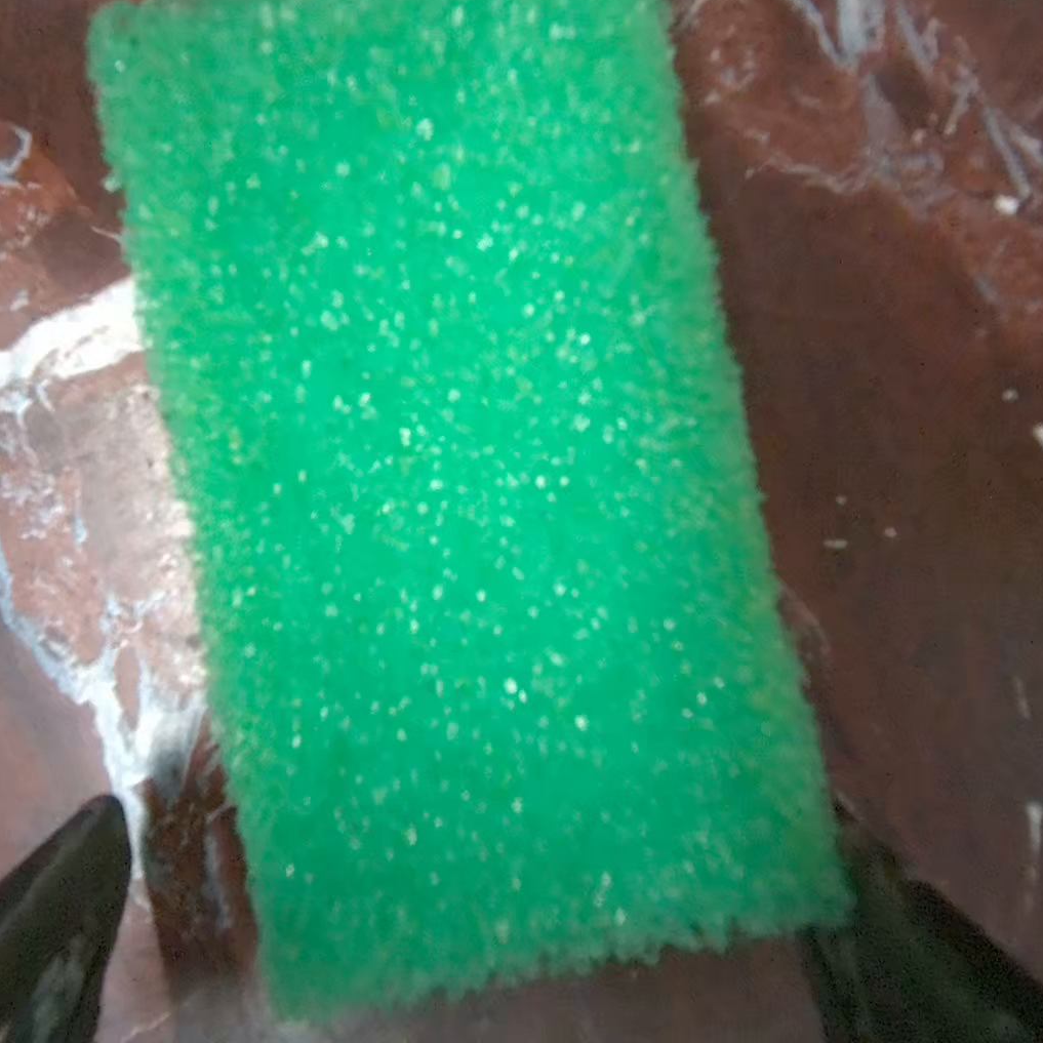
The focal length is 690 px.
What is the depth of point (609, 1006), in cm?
9.8
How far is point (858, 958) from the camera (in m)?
0.079
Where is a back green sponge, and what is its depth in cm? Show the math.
Position in the image: (506, 677)
Opposite edges: (192, 506), (740, 394)
Size in pixels = √((740 − 192)² + (506 − 394)²) = 559 px
Actual size ≈ 8.0 cm
Depth = focal length × actual size / size in pixels = 690 × 8.0 / 559 = 9.9 cm
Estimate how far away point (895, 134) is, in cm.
9.8
